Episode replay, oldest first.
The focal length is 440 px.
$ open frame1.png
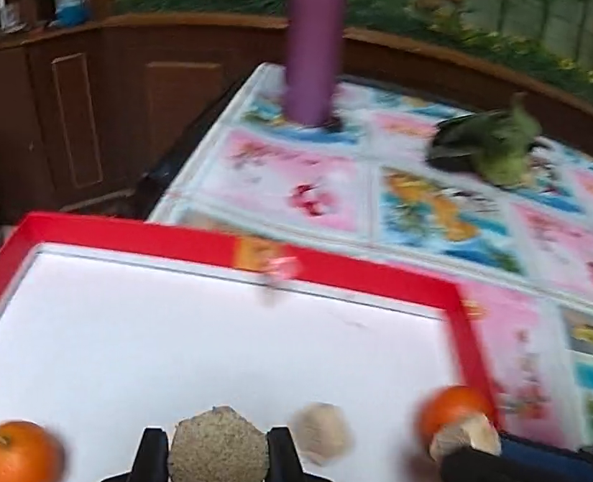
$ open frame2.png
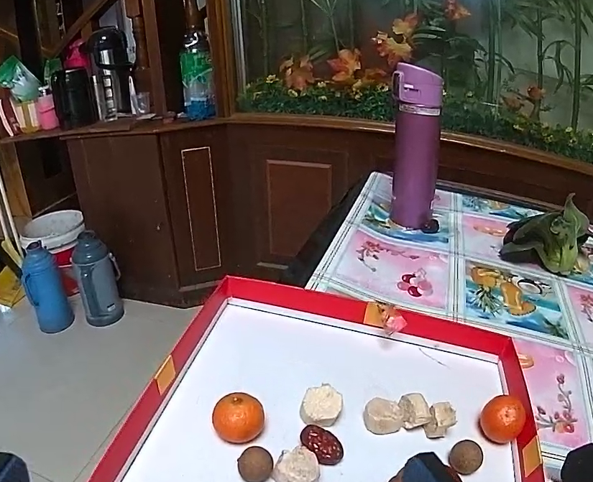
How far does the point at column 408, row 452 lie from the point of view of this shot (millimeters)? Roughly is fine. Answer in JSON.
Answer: {"estimate_mm": 254}
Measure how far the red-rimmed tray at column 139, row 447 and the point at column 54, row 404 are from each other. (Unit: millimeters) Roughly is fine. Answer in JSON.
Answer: {"estimate_mm": 1210}
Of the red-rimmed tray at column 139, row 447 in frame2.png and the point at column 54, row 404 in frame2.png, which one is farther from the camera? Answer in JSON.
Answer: {"estimate": "point at column 54, row 404 in frame2.png"}
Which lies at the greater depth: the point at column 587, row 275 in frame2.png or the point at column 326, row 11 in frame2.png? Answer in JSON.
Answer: {"estimate": "point at column 326, row 11 in frame2.png"}
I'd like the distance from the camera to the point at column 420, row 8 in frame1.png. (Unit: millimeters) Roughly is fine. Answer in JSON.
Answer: {"estimate_mm": 1147}
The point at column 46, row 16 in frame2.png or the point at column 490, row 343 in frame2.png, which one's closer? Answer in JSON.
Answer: {"estimate": "point at column 490, row 343 in frame2.png"}
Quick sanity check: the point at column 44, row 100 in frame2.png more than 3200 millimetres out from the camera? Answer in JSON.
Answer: {"estimate": false}
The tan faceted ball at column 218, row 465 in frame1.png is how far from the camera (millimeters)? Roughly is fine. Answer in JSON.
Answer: {"estimate_mm": 96}
